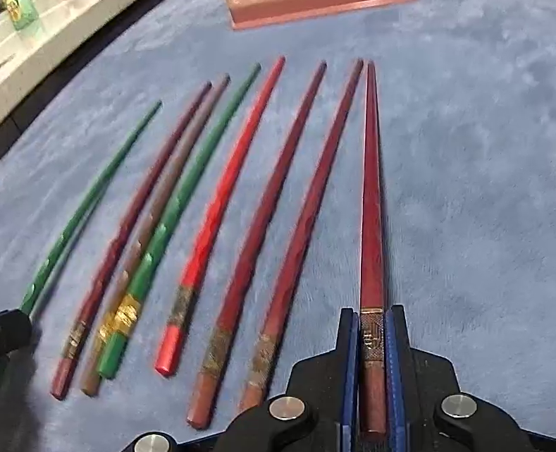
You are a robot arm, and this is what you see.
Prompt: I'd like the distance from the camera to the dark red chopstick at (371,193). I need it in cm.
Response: 18.5 centimetres

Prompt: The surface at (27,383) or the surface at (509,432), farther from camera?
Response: the surface at (27,383)

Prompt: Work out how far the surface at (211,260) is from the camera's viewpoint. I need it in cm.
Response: 20.0 centimetres

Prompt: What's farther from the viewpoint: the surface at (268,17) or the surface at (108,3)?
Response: the surface at (108,3)

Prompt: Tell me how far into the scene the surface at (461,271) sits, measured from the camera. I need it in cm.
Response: 15.2 centimetres

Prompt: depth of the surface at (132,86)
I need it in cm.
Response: 38.8 centimetres

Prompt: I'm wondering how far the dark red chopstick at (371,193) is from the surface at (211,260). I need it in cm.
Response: 7.8 centimetres

